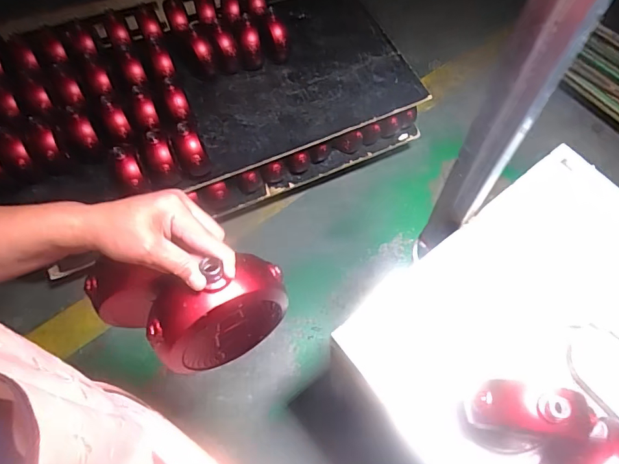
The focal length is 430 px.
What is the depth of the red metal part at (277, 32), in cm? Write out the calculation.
Opposite edges: (270, 9), (281, 62)
True size: about 16.0 cm
Size in pixels = sqrt((281 - 270)^2 + (62 - 9)^2) = 54 px
Depth = focal length * true size / size in pixels = 430 * 16.0 / 54 = 127.4 cm
